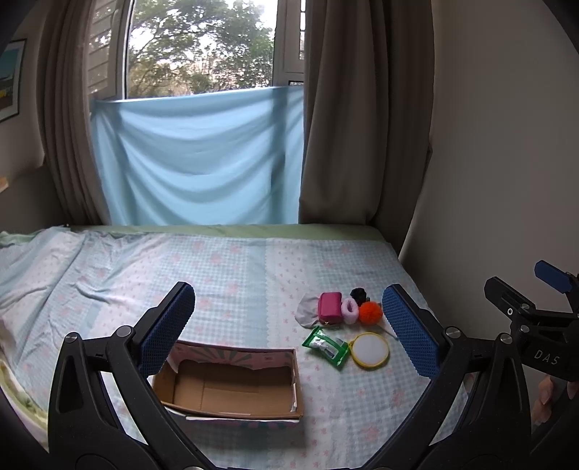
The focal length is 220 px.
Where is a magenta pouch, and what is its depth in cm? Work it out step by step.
Pixel: (330, 306)
Edges: (317, 308), (341, 308)
Apparent size = 341 - 317 = 24 px
Actual size ~ 6.8 cm
Distance = focal length * actual size / apparent size = 220 * 6.8 / 24 = 62.3 cm
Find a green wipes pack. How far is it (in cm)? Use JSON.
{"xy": [326, 347], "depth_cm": 50.2}
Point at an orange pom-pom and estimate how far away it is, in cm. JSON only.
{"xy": [370, 313], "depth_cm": 56.8}
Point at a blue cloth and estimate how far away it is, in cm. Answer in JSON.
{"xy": [195, 159], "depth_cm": 105.6}
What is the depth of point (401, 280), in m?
0.738
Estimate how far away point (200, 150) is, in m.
1.034
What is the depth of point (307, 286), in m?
0.726
